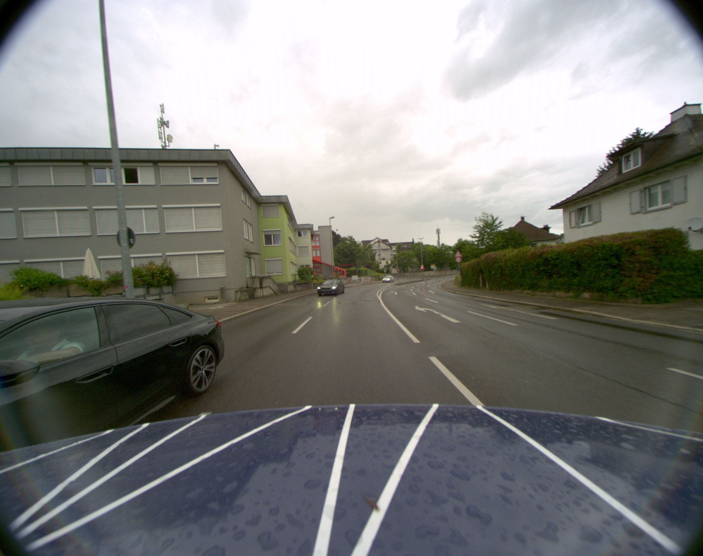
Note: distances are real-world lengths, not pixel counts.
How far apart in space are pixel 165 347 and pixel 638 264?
44.1 feet

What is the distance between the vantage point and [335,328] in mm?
8306

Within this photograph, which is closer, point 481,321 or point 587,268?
point 481,321

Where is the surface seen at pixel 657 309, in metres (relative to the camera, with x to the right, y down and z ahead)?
(10.29, 0.98, 8.34)

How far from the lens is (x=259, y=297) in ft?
68.3

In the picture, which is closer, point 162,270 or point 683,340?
point 683,340

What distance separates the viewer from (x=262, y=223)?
27015 millimetres

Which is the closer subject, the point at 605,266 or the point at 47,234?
the point at 605,266

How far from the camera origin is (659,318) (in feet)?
24.3

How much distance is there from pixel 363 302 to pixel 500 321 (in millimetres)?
9091

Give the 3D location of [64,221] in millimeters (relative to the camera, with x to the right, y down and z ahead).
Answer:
(-18473, -3808, 15834)

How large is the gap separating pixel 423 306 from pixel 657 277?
8494 mm

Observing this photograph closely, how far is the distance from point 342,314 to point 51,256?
765 inches

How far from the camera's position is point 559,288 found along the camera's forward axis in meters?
12.1

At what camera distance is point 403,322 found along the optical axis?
29.4ft

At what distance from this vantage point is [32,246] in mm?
15558

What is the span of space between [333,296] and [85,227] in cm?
1761

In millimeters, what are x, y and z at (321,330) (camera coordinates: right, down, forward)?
(-1015, 1616, 8003)

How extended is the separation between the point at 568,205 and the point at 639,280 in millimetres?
12866

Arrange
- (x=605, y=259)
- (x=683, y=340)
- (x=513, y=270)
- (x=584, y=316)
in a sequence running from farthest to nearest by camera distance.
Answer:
(x=513, y=270), (x=605, y=259), (x=584, y=316), (x=683, y=340)

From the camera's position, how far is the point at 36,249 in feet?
51.2

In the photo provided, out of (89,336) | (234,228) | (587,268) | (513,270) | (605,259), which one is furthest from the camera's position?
(234,228)

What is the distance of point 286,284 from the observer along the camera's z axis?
27045 millimetres
